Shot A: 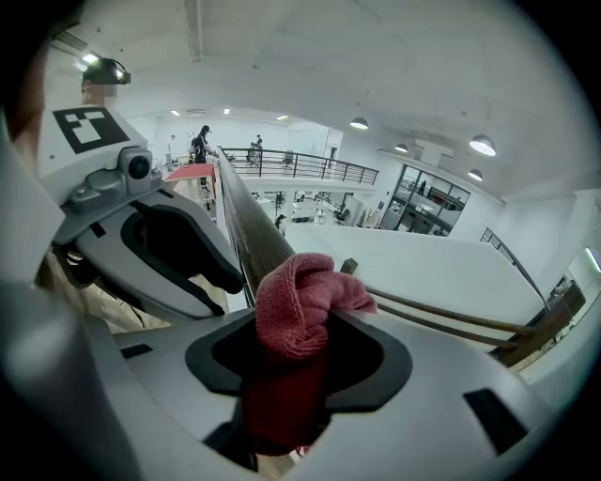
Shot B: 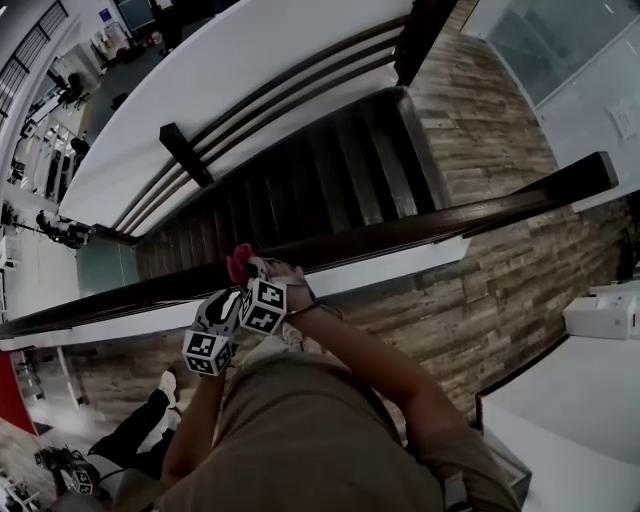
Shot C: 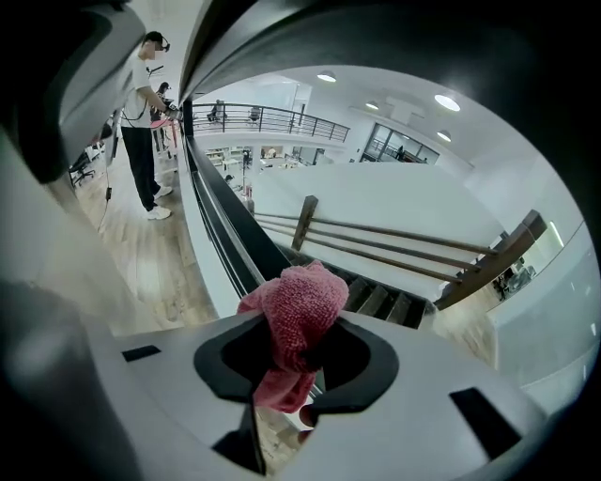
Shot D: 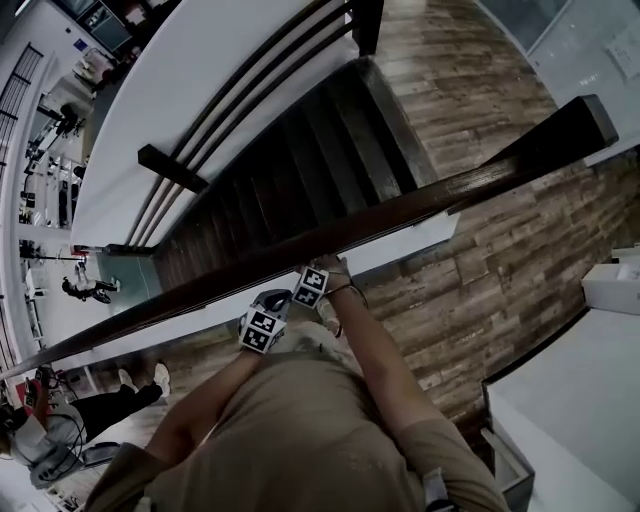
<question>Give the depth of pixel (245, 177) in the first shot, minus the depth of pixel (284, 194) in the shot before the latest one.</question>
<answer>150 centimeters</answer>
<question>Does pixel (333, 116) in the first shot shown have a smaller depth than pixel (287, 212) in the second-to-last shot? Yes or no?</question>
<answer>no</answer>
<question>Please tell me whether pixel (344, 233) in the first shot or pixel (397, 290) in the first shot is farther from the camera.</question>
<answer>pixel (344, 233) in the first shot</answer>
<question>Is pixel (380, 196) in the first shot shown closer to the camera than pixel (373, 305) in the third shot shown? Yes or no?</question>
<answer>no</answer>
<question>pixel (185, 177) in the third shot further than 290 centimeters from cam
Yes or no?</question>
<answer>no</answer>
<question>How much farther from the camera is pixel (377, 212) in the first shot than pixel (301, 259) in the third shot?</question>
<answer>493 centimeters</answer>
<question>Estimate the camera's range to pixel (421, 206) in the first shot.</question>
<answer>565 centimeters</answer>
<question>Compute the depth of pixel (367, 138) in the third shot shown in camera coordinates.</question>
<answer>612 centimeters</answer>
